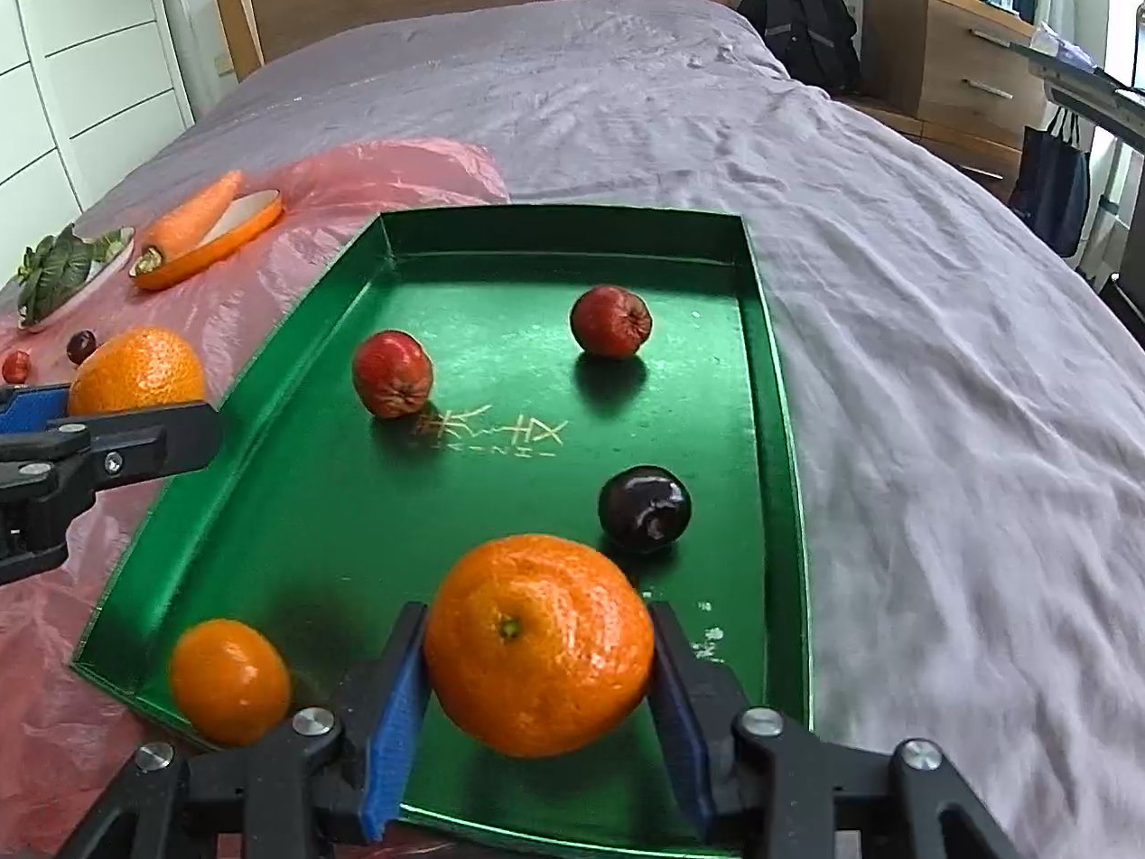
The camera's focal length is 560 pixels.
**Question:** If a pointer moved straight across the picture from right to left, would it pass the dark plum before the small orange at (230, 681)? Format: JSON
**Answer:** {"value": "yes"}

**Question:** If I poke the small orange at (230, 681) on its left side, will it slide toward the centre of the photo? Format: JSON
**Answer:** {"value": "yes"}

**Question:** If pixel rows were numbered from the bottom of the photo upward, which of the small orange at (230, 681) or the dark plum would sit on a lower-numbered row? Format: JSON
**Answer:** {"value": "the small orange"}

